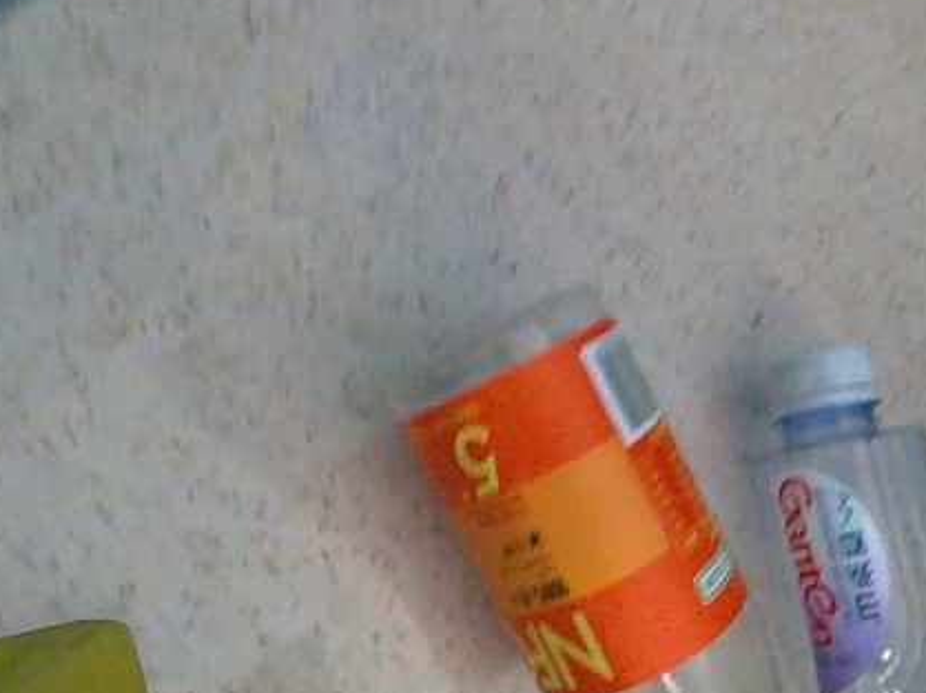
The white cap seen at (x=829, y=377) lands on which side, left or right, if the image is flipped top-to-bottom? Right
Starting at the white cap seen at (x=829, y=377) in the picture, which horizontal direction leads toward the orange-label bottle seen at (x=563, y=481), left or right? Left
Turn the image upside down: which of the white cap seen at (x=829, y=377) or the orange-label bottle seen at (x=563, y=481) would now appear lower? The white cap
